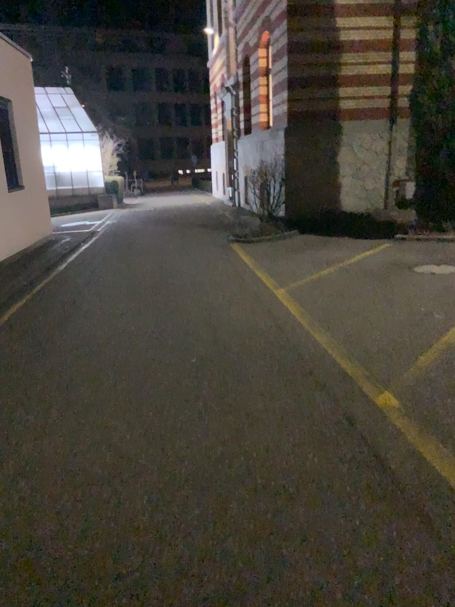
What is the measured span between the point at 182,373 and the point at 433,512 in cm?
219

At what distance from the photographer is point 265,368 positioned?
4.03m

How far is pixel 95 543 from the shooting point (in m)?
2.21

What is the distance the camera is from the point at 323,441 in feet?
9.58

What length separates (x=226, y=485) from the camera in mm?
2570

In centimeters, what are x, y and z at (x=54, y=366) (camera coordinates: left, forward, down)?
(147, 435, 53)

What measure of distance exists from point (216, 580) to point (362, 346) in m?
2.73

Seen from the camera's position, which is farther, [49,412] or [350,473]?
[49,412]

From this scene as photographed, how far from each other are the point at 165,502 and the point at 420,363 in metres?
2.31

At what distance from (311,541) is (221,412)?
1286mm

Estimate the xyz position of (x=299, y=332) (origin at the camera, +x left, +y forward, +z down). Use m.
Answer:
(-0.67, 4.80, 0.27)

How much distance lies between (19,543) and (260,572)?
105 cm

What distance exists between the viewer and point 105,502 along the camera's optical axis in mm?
2480

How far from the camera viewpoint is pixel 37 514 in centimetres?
243

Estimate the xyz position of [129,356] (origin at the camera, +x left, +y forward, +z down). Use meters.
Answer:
(0.85, 4.47, 0.46)

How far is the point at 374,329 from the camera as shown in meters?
4.69

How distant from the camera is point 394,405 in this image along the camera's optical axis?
3293 mm

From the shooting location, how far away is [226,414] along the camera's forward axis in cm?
331

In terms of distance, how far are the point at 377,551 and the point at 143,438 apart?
1.48m
